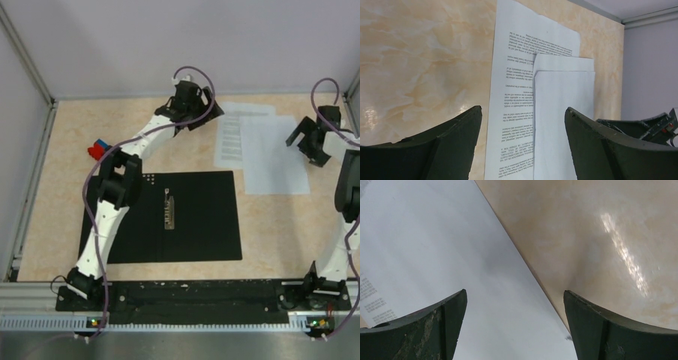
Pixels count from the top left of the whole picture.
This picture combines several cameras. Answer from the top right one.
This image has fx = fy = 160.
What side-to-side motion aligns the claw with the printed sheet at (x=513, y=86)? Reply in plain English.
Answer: Roughly 1.2 cm to the left.
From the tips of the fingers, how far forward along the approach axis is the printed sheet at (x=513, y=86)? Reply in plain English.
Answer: 8.2 cm more.
